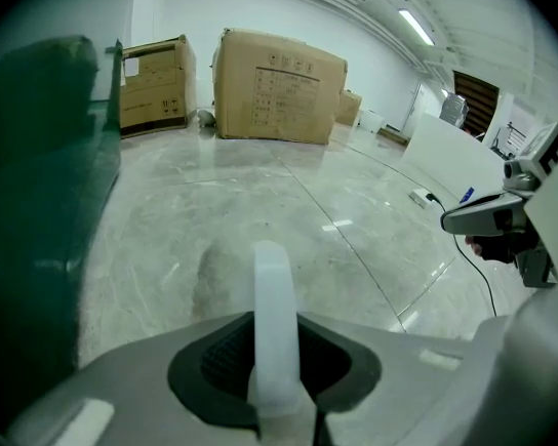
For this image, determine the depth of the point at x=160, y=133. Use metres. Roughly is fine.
approx. 0.65 metres

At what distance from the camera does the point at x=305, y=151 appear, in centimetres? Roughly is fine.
approx. 63 centimetres

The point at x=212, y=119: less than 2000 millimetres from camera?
yep

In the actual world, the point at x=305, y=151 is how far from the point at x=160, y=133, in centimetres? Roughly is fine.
approx. 77 centimetres

